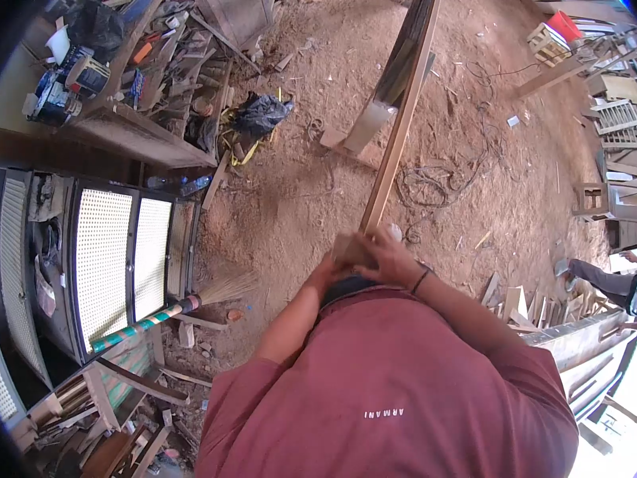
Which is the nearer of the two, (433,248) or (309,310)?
(309,310)

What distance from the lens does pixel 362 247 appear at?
530 millimetres

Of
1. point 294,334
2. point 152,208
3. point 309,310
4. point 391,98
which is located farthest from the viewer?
point 152,208

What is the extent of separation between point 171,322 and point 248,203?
0.968 m

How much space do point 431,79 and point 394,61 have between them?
103.5cm

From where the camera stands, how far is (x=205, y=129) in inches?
43.97

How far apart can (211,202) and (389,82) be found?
1.195 meters

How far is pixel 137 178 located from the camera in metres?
1.321

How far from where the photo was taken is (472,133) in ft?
4.404

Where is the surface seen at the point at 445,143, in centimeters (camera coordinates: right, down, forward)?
(82.0, -63.4, 136.7)

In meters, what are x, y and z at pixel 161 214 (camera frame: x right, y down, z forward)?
(-0.700, -0.112, 0.922)

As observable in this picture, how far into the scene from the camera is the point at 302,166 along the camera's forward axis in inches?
54.86

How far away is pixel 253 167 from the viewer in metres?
1.397

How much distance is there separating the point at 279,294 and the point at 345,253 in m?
0.988

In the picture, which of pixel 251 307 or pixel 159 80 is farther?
pixel 251 307

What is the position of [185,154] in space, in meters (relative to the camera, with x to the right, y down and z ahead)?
(-0.695, -0.436, 1.080)

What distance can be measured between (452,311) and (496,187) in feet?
4.885

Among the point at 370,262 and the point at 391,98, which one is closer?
the point at 370,262

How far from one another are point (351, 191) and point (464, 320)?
1134 mm

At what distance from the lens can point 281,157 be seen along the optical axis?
138.9 centimetres

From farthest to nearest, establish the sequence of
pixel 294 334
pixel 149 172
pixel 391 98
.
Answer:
pixel 149 172 → pixel 391 98 → pixel 294 334

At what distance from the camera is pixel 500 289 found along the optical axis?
4.612 feet

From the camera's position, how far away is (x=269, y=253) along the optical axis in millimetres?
1424
